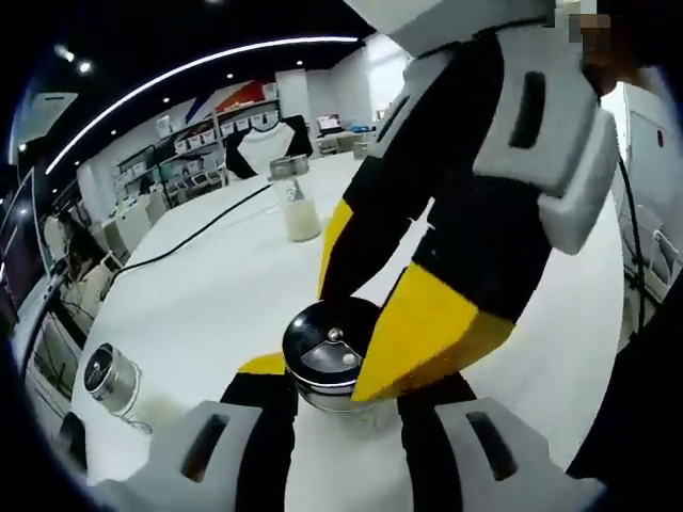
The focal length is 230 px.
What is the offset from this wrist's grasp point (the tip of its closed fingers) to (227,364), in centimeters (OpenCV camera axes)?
(-10.6, 4.8, 3.8)

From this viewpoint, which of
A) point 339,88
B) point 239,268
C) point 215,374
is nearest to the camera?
point 215,374

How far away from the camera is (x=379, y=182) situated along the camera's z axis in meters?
0.083

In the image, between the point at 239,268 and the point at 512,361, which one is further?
the point at 239,268

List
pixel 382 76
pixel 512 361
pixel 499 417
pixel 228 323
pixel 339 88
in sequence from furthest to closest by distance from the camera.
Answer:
pixel 339 88 > pixel 382 76 > pixel 228 323 > pixel 512 361 > pixel 499 417

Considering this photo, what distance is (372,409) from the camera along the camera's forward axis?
125 mm

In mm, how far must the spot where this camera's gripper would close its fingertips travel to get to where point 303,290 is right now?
124

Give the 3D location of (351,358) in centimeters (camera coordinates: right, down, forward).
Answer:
(0.1, 3.5, 7.0)

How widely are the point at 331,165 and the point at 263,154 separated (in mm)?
466

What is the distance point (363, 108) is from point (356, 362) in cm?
473.5

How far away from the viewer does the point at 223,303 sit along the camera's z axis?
23.3cm

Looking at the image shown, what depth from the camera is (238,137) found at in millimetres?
999

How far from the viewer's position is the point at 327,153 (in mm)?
4086

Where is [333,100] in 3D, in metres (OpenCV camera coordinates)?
(-0.364, -3.554, 4.318)

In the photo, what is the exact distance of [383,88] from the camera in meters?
3.059

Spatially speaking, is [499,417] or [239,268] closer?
[499,417]

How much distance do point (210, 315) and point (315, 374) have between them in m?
0.215

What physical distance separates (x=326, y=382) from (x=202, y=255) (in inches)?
15.10

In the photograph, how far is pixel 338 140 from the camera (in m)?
3.385

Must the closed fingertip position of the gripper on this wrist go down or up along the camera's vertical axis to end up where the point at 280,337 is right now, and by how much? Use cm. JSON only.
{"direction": "down", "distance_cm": 2.5}

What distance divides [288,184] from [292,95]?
16.745ft

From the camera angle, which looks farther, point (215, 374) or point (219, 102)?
point (219, 102)

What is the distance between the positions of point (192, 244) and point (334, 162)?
65.3cm

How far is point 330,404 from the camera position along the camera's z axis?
69 mm

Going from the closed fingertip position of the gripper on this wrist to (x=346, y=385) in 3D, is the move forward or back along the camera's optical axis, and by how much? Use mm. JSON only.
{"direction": "back", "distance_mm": 61}

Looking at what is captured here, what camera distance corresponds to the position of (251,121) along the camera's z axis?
12.414 ft

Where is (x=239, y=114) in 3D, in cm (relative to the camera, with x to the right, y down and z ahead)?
(-232.5, -296.6, 367.8)
